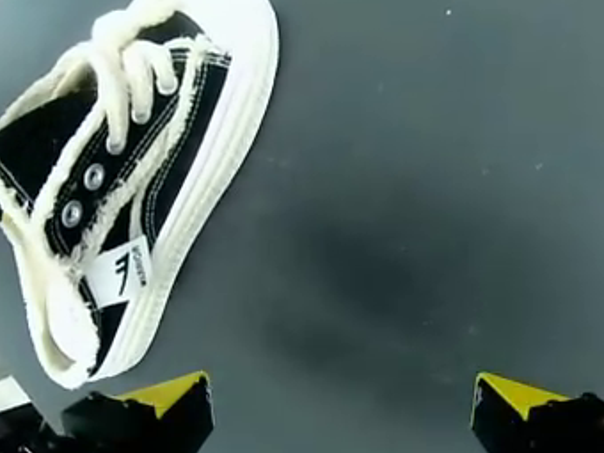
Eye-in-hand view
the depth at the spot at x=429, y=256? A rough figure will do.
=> 18 cm
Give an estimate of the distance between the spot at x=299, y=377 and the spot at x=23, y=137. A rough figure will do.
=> 18 cm
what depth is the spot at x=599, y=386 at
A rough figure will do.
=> 14 cm
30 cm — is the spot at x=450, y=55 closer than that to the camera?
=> yes
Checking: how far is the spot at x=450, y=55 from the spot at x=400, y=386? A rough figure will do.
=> 18 cm
